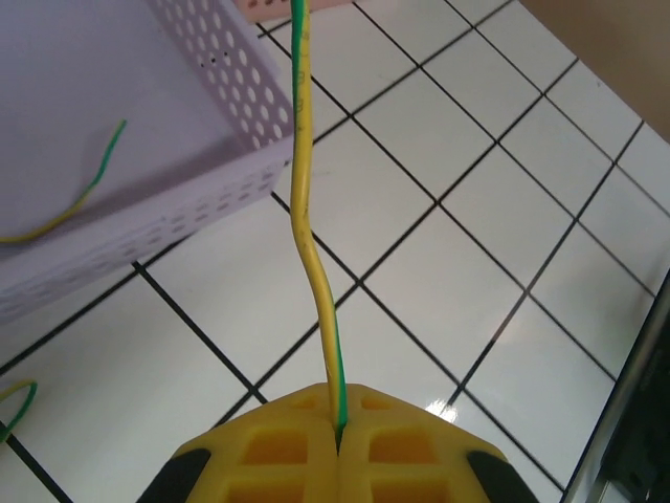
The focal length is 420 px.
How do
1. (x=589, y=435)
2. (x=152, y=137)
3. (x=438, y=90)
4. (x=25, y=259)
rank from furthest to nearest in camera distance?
(x=438, y=90) → (x=589, y=435) → (x=152, y=137) → (x=25, y=259)

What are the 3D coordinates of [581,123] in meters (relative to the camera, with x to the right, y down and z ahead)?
(0.256, -0.135, 0.423)

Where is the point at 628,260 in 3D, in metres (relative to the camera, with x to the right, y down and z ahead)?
(0.270, 0.006, 0.374)

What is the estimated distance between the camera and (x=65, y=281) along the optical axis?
0.216 metres

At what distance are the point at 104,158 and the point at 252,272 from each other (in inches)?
4.73

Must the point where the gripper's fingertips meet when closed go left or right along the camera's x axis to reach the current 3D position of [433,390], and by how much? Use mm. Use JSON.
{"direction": "right", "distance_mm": 67}

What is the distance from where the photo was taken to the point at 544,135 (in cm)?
39.9

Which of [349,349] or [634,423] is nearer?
[349,349]

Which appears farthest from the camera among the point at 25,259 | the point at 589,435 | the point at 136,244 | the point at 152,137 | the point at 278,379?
the point at 589,435

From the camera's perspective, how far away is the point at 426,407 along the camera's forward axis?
0.273 m

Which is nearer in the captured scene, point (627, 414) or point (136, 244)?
point (136, 244)

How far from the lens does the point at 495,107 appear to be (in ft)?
1.290

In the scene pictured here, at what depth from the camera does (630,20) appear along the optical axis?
45.6 cm

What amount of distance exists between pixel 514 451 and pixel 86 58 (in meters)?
0.400

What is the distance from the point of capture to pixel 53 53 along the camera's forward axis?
0.279 meters

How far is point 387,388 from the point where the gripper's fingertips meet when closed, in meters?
0.187

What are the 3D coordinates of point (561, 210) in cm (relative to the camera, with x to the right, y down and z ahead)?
(20.6, -3.9, 37.1)

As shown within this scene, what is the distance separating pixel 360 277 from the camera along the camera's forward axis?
0.291 m

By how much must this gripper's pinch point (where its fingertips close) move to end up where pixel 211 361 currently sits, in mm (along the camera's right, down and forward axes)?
(-73, 29, 151)

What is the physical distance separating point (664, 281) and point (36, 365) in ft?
1.621

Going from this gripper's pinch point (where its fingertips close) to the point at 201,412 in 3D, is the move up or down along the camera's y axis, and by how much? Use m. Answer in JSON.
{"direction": "down", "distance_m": 0.056}

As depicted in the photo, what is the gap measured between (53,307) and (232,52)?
0.180 metres

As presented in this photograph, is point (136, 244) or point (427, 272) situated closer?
point (136, 244)

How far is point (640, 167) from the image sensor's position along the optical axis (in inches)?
16.78

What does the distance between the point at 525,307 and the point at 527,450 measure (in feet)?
0.337

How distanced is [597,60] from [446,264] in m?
0.373

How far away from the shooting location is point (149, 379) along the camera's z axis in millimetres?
232
